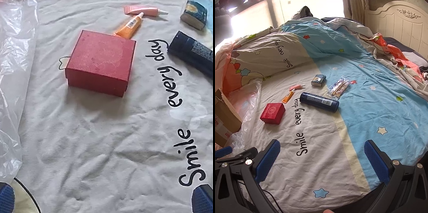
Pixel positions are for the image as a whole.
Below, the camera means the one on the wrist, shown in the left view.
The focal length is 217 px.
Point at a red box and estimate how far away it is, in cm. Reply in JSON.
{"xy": [100, 67], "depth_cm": 22.8}
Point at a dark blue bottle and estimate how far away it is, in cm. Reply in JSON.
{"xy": [209, 62], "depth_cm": 26.9}
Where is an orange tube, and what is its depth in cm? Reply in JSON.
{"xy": [129, 25], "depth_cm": 29.9}
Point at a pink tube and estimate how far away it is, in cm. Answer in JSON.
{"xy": [143, 10], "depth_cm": 32.2}
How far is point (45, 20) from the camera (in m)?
0.300
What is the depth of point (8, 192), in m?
0.104
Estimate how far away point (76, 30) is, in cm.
29.5
